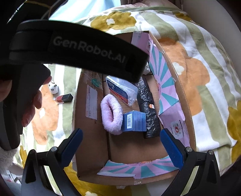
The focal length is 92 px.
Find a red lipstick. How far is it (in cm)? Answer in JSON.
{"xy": [64, 98], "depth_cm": 27.8}
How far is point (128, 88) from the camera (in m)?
0.190
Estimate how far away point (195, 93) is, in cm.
18.9
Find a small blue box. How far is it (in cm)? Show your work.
Pixel: (134, 121)
Edge pixels: (133, 110), (133, 131)
Size in pixels = 131 - 110 = 21 px
True size ≈ 3.9 cm
Depth = focal length * true size / size in pixels = 92 * 3.9 / 21 = 17.1 cm
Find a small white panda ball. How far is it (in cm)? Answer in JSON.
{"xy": [53, 88], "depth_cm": 29.6}
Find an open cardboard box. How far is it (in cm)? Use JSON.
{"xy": [90, 135], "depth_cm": 14.7}
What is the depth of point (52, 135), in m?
0.264
